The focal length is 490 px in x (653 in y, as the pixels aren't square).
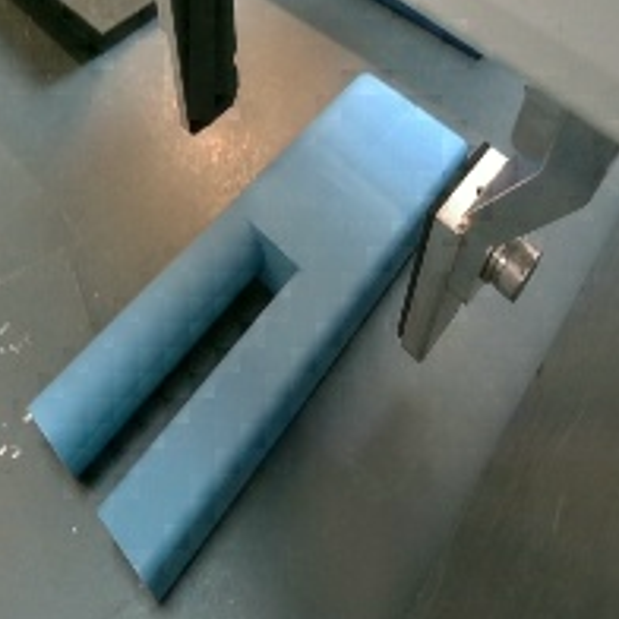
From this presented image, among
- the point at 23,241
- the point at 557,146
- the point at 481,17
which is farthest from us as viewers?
the point at 23,241

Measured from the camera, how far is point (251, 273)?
0.518 ft

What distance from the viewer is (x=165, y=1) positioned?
13.3 cm

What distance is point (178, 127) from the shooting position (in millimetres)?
201

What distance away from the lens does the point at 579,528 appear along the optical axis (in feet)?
0.36

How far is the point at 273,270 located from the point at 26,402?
81 millimetres

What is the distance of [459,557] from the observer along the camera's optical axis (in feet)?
0.40

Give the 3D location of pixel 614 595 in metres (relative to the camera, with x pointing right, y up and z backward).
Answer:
(0.058, -0.041, -0.098)

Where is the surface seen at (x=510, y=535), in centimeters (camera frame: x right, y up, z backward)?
(4.7, -4.0, -11.9)

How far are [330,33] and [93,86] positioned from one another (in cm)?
11.2

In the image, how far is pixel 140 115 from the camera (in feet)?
0.67

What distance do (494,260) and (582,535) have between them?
1.90 inches

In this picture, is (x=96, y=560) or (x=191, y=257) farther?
(x=191, y=257)

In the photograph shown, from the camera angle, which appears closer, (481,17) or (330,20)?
(481,17)

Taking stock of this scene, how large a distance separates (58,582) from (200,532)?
0.131 ft

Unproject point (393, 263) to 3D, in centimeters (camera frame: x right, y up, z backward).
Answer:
(2.7, 1.1, -16.1)

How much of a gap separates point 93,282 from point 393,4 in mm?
180

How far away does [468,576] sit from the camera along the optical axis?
4.64 inches

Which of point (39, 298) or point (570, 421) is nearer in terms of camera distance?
point (570, 421)

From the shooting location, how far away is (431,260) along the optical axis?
4.63 inches

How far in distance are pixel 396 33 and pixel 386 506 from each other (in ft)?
0.58

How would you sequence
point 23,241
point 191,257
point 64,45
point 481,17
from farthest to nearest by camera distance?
point 64,45
point 23,241
point 191,257
point 481,17

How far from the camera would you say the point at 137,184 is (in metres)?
0.19
